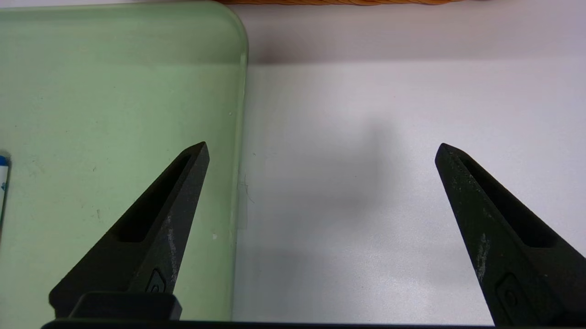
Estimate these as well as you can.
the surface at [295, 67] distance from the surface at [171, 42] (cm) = 9.7
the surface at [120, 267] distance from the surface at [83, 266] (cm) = 0.9
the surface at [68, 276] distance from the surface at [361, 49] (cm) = 20.1
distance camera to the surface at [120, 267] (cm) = 7.0
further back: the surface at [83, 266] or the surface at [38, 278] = surface at [38, 278]
